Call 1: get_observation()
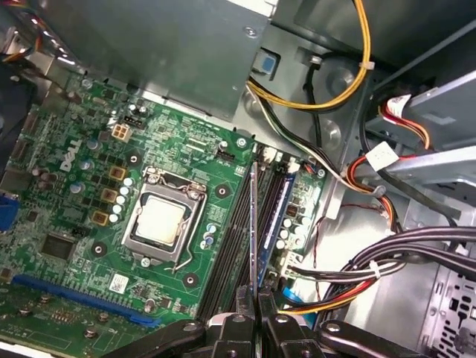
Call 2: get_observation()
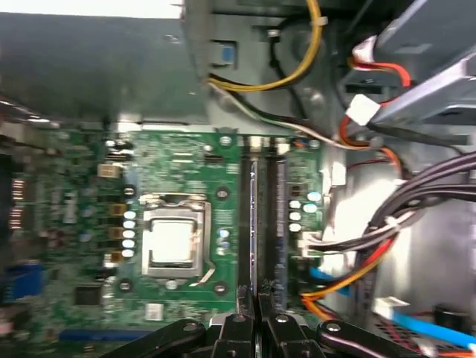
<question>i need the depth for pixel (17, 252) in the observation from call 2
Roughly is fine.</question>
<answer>Approx. 22 cm</answer>
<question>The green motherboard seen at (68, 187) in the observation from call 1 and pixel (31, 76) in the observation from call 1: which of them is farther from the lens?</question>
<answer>The green motherboard seen at (68, 187) in the observation from call 1</answer>
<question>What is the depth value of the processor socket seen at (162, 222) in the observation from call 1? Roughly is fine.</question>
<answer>Approx. 23 cm</answer>
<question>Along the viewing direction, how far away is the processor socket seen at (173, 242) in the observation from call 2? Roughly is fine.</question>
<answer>Approx. 23 cm</answer>
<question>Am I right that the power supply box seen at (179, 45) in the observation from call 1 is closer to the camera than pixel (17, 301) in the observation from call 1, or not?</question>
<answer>Yes</answer>
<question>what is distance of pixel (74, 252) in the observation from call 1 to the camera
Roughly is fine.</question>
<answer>Approx. 23 cm</answer>
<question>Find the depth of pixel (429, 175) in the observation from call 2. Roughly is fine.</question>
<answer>Approx. 18 cm</answer>
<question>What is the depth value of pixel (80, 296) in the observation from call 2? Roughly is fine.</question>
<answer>Approx. 23 cm</answer>
